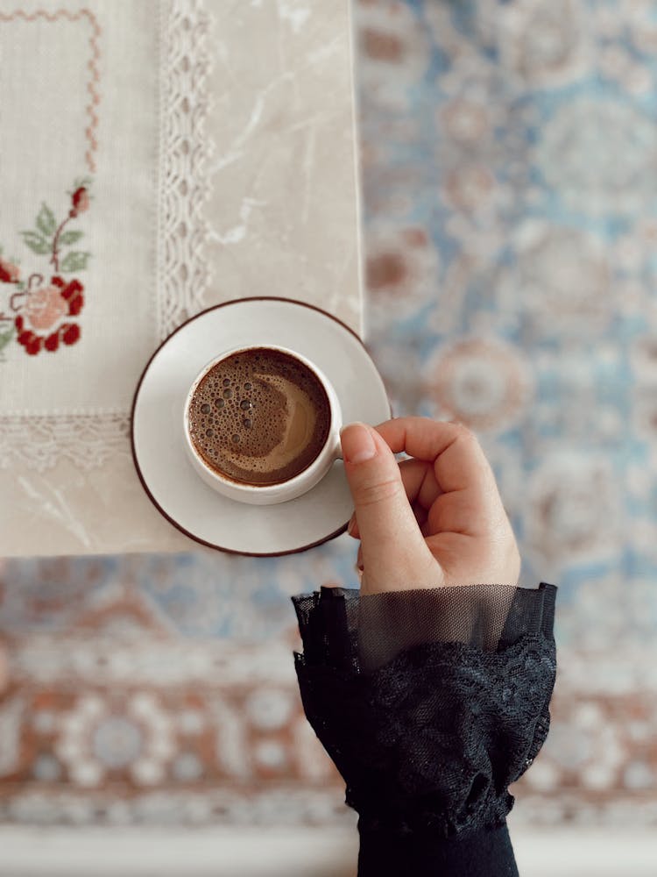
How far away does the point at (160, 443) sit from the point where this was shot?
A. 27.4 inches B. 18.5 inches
B. 18.5 inches
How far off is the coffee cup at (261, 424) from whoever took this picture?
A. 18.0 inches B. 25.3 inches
A. 18.0 inches
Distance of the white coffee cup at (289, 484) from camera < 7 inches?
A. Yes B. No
B. No
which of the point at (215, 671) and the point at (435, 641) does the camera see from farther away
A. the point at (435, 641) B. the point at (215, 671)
B. the point at (215, 671)
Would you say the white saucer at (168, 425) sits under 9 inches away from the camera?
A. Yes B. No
B. No
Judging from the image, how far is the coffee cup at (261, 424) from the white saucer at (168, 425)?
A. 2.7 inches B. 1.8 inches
B. 1.8 inches
